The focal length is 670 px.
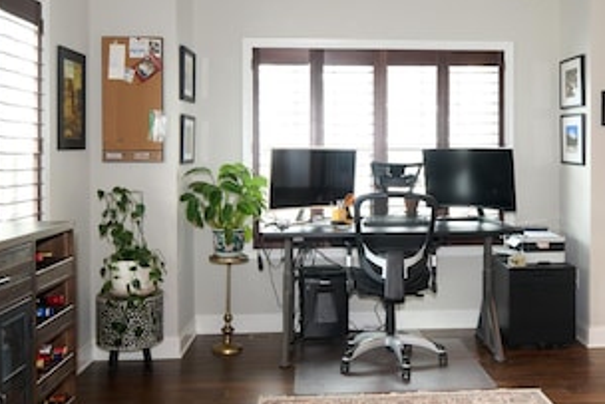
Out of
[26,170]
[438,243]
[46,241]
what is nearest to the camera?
[46,241]

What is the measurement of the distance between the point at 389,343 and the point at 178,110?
2.06m

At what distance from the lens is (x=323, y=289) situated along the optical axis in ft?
15.8

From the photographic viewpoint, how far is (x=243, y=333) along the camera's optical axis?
5.13 m

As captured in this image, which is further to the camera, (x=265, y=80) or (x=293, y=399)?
(x=265, y=80)

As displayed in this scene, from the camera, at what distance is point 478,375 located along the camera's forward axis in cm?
402

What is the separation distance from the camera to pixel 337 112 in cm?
514

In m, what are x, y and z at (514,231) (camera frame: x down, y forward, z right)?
(0.21, 4.51, 1.47)

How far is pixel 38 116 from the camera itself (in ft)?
12.7

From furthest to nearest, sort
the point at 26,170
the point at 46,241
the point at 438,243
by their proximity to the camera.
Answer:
the point at 438,243
the point at 26,170
the point at 46,241

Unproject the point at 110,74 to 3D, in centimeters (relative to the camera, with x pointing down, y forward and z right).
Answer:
(-83, 450, -123)

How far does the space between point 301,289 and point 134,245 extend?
3.86ft

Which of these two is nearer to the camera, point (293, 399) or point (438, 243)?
point (293, 399)

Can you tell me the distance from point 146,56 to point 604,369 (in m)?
3.55

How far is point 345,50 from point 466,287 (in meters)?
2.06

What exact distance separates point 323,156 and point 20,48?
6.60 ft

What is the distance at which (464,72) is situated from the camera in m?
5.11

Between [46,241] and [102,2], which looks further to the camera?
[102,2]

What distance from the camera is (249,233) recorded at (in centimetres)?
456

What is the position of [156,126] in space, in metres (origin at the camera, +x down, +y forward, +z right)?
(-0.49, 4.44, -0.93)

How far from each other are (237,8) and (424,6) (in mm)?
1423

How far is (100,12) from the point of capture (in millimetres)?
4512

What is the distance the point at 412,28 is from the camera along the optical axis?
5.06m
